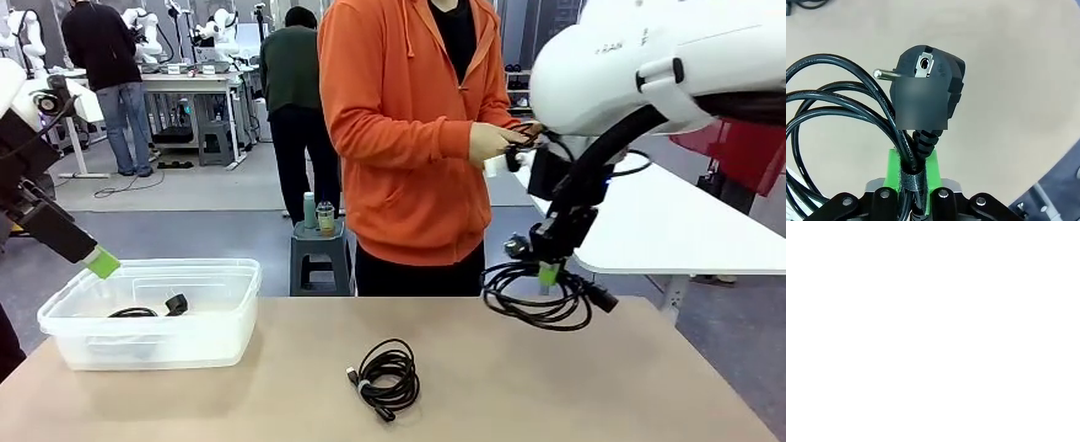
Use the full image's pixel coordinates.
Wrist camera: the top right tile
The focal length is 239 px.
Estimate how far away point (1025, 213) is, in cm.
152.0
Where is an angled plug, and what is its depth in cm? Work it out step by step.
Pixel: (929, 84)
Endpoints: (916, 130), (920, 45)
Span in the image = √((920 - 916)² + (130 - 45)²) = 85 px
Physical span ≈ 3.9 cm
Depth = focal length · physical span / span in the image = 239 · 3.9 / 85 = 11.0 cm
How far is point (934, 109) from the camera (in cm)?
10.6
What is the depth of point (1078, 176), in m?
1.477
